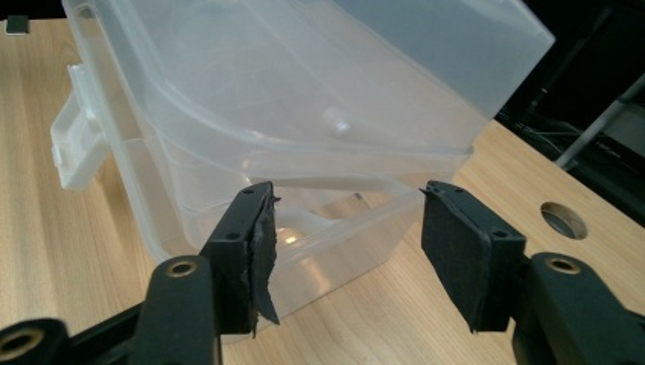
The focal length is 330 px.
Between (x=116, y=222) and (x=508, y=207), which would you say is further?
(x=508, y=207)

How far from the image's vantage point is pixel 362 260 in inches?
9.35

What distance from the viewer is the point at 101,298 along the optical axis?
0.22 meters

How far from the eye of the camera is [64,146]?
23.0 centimetres

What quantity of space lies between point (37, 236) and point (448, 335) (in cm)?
30.6

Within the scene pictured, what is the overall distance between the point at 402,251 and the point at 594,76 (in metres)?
1.89

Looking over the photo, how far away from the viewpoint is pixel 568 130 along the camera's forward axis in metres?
1.74

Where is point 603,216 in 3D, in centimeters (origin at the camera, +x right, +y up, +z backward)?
(31.2, -3.8, -36.4)

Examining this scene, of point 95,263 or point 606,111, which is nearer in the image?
point 95,263

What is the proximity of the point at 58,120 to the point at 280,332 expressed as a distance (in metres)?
0.22

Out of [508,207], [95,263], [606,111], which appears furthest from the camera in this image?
[606,111]

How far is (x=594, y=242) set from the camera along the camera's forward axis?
0.33 meters

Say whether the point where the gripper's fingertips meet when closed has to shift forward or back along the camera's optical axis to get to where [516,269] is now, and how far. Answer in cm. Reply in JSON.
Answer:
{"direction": "back", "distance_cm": 4.3}

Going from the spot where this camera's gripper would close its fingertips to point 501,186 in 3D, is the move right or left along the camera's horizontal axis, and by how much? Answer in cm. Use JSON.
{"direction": "right", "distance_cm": 19.2}

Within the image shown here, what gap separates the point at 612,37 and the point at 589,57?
0.11m

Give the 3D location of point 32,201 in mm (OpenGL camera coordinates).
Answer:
(-225, -15, -256)

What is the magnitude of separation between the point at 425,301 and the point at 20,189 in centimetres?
33.1

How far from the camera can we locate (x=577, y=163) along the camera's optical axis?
5.107 feet

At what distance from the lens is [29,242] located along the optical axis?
23.3 centimetres

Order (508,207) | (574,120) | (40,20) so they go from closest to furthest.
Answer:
(508,207), (40,20), (574,120)

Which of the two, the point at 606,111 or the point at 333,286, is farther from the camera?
the point at 606,111

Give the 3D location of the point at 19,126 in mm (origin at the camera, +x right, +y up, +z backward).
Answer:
(-282, 52, -305)

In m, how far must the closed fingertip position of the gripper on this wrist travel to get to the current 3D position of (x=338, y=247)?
0.09

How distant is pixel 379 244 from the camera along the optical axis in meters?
0.23

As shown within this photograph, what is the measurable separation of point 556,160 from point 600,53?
0.52 metres

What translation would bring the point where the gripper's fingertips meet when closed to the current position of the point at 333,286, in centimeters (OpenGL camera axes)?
(0.0, -7.0, -13.1)

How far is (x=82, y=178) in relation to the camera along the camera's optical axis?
0.20 m
